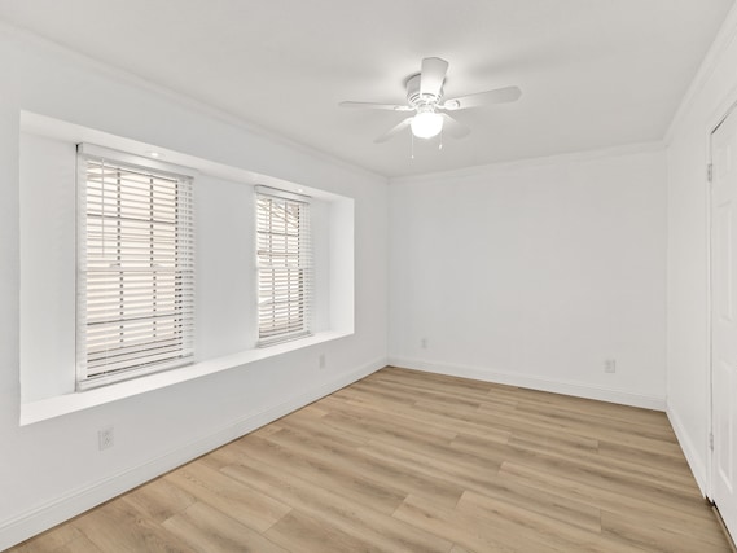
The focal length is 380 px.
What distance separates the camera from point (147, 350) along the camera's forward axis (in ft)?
9.40

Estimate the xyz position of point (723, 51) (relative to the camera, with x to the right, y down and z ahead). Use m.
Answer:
(1.80, -1.15, 1.91)

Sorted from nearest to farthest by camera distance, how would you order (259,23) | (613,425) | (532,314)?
(259,23)
(613,425)
(532,314)

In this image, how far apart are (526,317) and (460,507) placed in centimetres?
258

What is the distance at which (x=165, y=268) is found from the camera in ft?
9.51

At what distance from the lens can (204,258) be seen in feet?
10.4

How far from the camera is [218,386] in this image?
2979mm

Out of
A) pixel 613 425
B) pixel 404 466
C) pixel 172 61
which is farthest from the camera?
pixel 613 425

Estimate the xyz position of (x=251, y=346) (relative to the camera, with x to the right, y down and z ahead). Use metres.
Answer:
(-1.12, 0.67, 3.66)

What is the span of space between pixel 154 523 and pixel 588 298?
4064 millimetres

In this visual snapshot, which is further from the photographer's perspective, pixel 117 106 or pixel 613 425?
pixel 613 425

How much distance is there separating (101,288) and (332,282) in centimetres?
250

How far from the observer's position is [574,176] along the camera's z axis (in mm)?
3956

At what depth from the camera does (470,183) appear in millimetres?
4579

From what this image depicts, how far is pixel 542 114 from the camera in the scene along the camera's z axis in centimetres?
290

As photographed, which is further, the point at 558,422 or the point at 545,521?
the point at 558,422

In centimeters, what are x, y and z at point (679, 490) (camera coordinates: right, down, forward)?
(190, 131, 230)

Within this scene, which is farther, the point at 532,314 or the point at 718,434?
the point at 532,314

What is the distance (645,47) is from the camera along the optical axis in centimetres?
201

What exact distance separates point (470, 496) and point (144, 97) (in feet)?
10.6

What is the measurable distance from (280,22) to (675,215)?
3.34m

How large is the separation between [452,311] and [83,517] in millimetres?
3823

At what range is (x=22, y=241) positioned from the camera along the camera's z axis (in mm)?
2218
